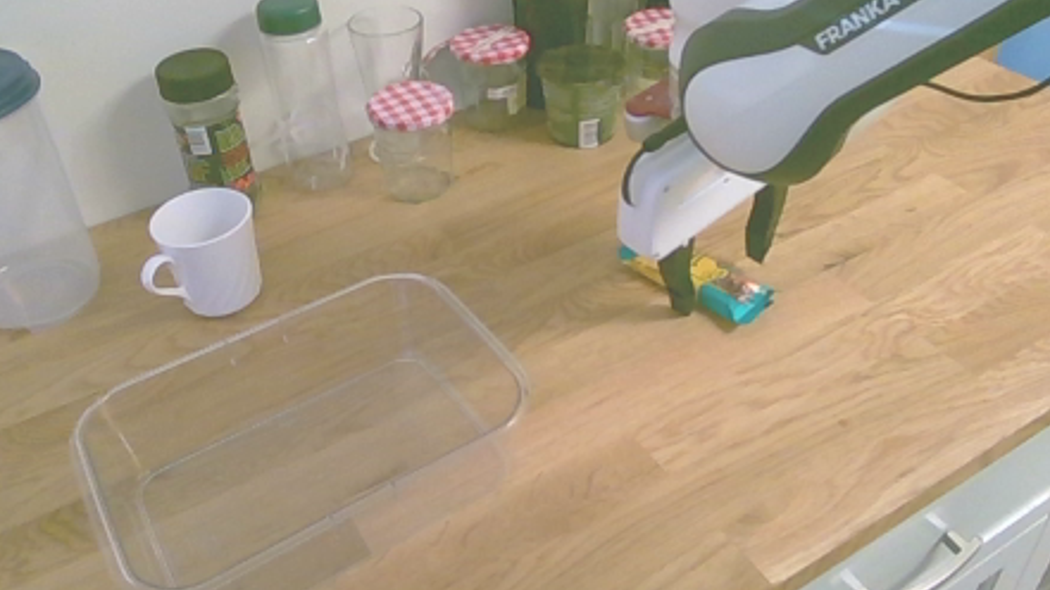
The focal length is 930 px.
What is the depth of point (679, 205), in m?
0.647
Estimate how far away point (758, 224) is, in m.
0.764
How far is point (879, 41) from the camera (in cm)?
41.4
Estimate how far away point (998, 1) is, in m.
0.373
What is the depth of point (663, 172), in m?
0.623
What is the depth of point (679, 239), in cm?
66.7
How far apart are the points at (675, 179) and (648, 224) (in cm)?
3.6
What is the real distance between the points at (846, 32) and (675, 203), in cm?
23.3
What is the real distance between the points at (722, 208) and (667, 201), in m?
0.070
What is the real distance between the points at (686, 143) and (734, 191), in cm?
6.8
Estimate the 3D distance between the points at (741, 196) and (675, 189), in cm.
8.5
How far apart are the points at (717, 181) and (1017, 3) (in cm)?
30.1
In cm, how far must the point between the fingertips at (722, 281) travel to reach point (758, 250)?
4.1
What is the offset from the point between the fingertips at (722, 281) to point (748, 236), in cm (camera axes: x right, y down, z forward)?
2.4, -3.8, 0.7
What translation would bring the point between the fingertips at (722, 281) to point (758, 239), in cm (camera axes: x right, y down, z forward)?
2.9, -3.6, -0.2
